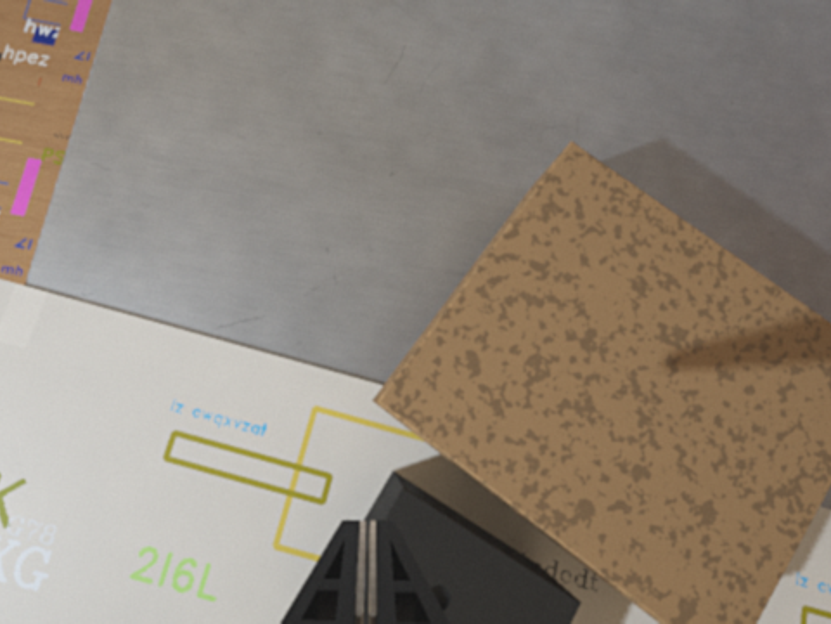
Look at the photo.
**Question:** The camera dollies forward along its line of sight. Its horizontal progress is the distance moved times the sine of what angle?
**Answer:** approximately 13°

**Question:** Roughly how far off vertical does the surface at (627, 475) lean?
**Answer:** approximately 90°

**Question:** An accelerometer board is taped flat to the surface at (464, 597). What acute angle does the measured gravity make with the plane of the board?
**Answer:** approximately 90°

